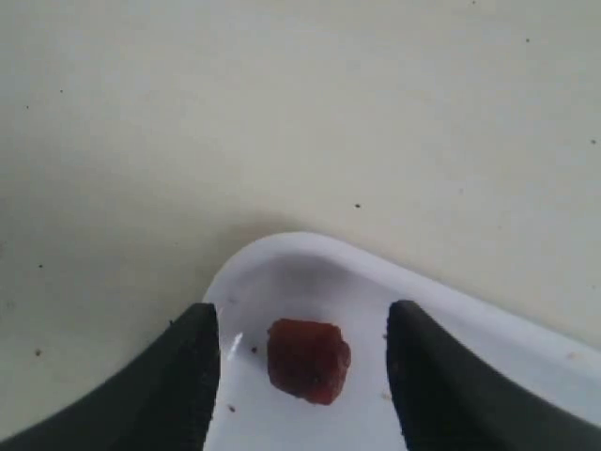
Input: Could you tell me the width of the loose date? Reply in plain English.
Output: 24 mm or so.
Input: Of the two, the loose date and the tray, which is closest to the camera? Reply in plain English.
Output: The closer one is the loose date.
Input: Please estimate how far the tray at (283, 253) lies from the loose date at (308, 361). Reply in plain English.
Output: Roughly 35 mm in a straight line.
